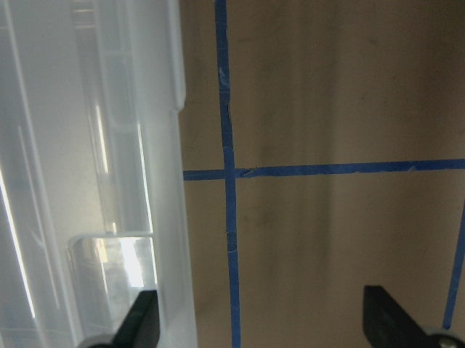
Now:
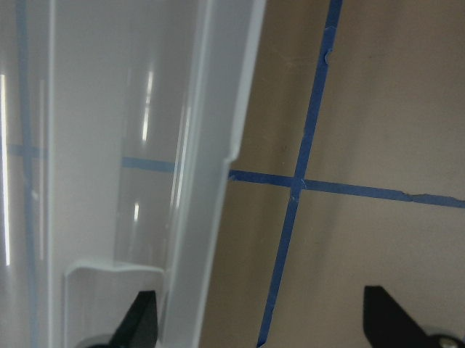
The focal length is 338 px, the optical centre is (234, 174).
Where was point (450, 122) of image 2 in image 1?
out of view
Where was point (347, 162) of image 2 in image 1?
out of view
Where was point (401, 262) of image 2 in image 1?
out of view
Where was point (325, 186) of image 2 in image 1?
out of view
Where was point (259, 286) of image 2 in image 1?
[442, 271]
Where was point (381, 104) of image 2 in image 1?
out of view
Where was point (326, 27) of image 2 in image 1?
out of view
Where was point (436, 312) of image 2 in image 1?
out of view
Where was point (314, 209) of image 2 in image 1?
out of view
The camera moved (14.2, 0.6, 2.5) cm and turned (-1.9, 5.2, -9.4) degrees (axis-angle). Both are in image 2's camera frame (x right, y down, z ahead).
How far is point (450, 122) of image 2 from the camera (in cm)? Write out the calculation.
In image 1: out of view, so can't triangulate
Depth by eye ≈ 30.5 cm
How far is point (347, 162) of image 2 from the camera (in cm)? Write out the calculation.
In image 1: out of view, so can't triangulate
Depth by eye ≈ 31.3 cm
